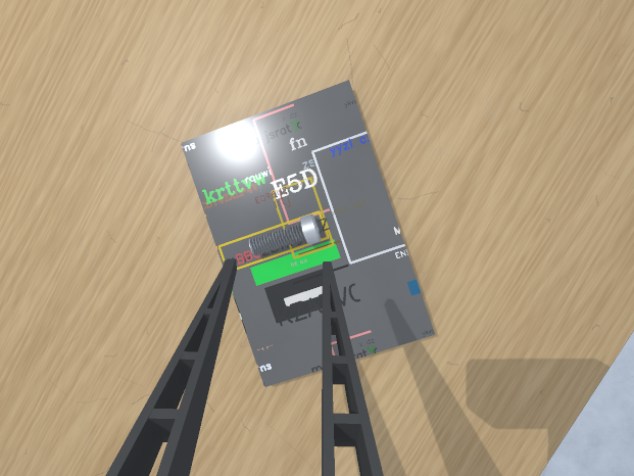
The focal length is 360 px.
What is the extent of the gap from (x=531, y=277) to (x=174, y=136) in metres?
0.268

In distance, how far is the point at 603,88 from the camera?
23.7 cm

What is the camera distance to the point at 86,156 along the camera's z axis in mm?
262

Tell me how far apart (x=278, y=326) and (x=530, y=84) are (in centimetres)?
23.4

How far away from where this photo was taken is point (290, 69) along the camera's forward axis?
250 millimetres

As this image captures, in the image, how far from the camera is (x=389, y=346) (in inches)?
9.43

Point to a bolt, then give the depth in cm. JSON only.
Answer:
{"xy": [287, 236], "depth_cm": 22.7}

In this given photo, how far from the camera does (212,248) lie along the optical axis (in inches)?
10.16

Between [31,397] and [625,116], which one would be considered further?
[31,397]

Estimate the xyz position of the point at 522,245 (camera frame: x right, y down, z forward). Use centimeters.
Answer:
(13.9, 0.5, 24.3)

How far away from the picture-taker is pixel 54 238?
0.266 meters

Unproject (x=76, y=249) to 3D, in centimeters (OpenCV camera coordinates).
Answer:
(-17.9, 0.9, 26.5)

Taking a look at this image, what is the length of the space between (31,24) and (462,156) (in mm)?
325

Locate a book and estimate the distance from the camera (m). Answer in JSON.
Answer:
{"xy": [352, 222], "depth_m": 0.239}

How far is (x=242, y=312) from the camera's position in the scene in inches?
9.67

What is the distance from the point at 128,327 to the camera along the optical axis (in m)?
0.264

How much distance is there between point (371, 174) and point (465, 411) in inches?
6.95

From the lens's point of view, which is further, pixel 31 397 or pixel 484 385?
pixel 31 397
